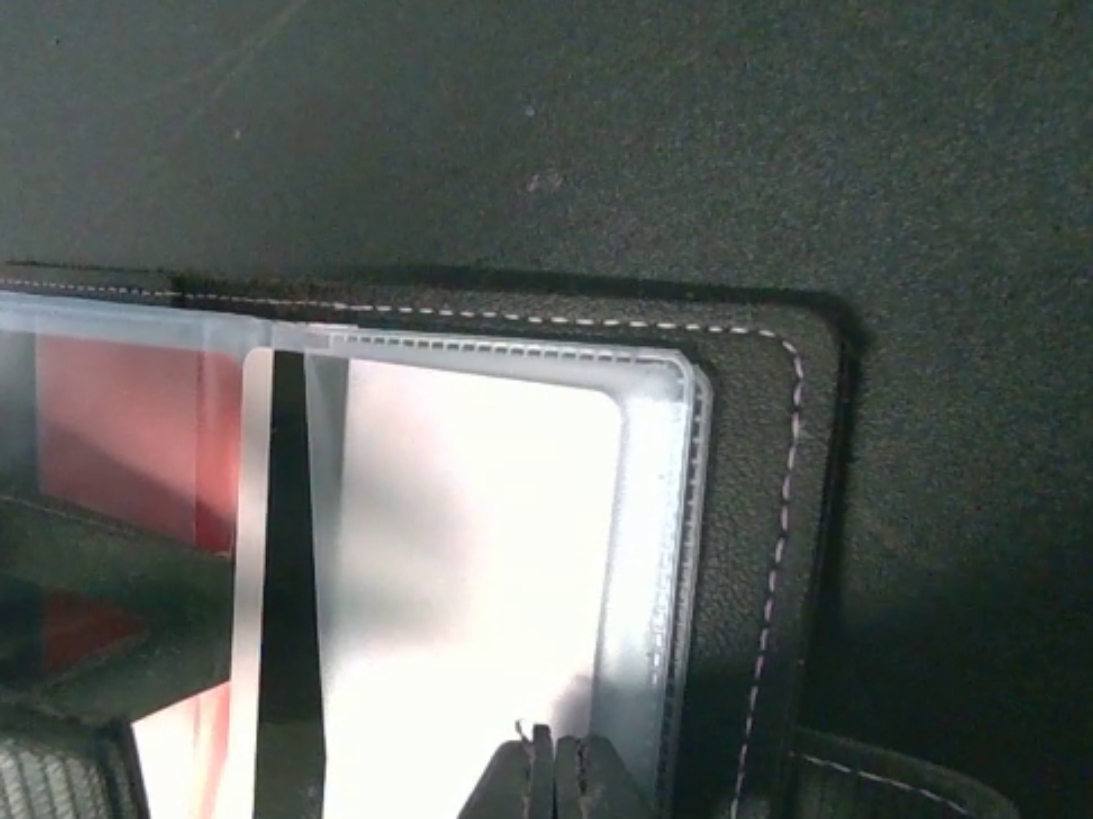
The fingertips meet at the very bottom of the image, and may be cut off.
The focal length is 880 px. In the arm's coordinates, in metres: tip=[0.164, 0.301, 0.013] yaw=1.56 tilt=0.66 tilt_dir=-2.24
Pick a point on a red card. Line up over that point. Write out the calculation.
Red card: pixel (115, 444)
Going straight down, the gripper lands at: (585, 766)
Error right in the image ≈ -0.069 m
Error up in the image ≈ 0.036 m
Image right, in the arm's axes = (cos(yaw), sin(yaw)) = (cos(1.56), sin(1.56)) = (0.011, 1.000)
Image up, in the arm's axes = (-sin(yaw), cos(yaw)) = (-1.000, 0.011)
Move = error right × image right + error up × image up = -0.069 × (0.011, 1.000) + 0.036 × (-1.000, 0.011) = (-0.037, -0.069) m
New position = tip + move = (0.164, 0.301) + (-0.037, -0.069) = (0.127, 0.232) m
Distance to move = √((-0.037)² + (-0.069)²) = 0.078 m
Already lined up (within 0.02 m)? 0.078 ≥ 0.02, so no
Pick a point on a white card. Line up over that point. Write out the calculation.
White card: pixel (475, 547)
Going straight down, the gripper lands at: (585, 766)
Error right in the image ≈ -0.009 m
Error up in the image ≈ 0.026 m
Image right, in the arm's axes = (cos(yaw), sin(yaw)) = (cos(1.56), sin(1.56)) = (0.011, 1.000)
Image up, in the arm's axes = (-sin(yaw), cos(yaw)) = (-1.000, 0.011)
Move = error right × image right + error up × image up = -0.009 × (0.011, 1.000) + 0.026 × (-1.000, 0.011) = (-0.026, -0.009) m
New position = tip + move = (0.164, 0.301) + (-0.026, -0.009) = (0.138, 0.292) m
Distance to move = √((-0.026)² + (-0.009)²) = 0.028 m
Already lined up (within 0.02 m)? 0.028 ≥ 0.02, so no
